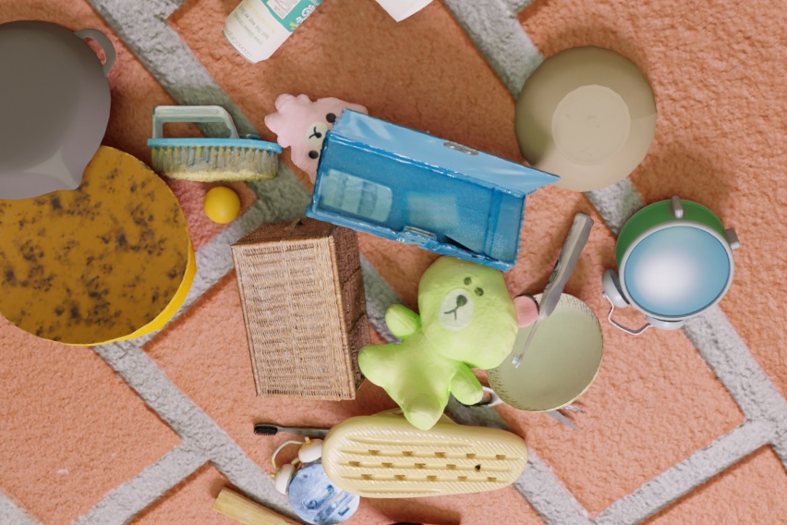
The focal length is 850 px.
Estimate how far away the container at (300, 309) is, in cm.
93.7
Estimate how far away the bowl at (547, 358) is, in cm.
96.4
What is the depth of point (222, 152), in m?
0.877
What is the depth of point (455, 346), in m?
0.890
